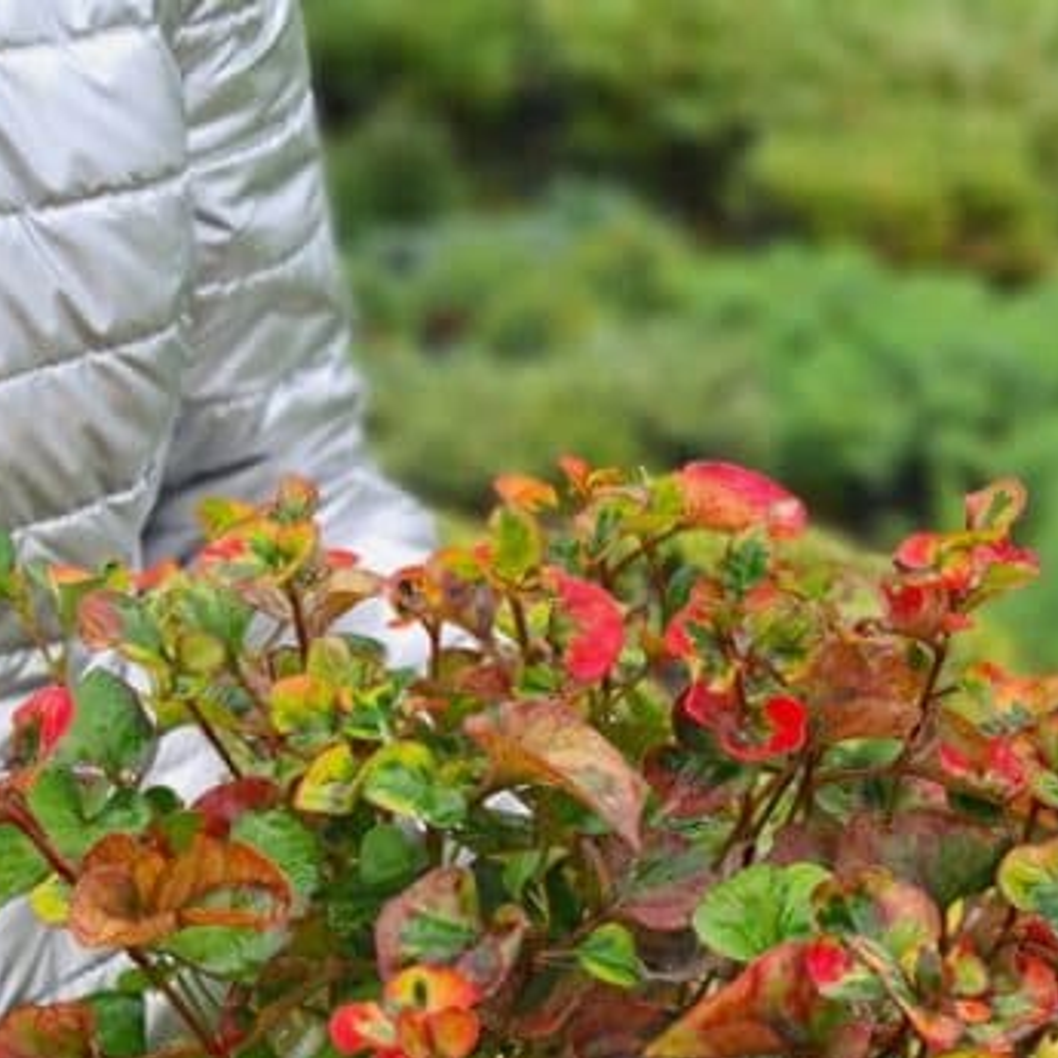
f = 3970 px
The z-distance from the camera to the red leaf at pixel (x=765, y=1028) is 1.033 metres.
The spot at pixel (x=1, y=820) lies at roughly 1.085 metres from the camera.
The estimated distance from the red leaf at pixel (x=765, y=1028) to the spot at pixel (x=38, y=976) is 0.292 metres.
distance from the spot at pixel (x=13, y=47) to the spot at pixel (x=1, y=820) is roughly 0.268 metres
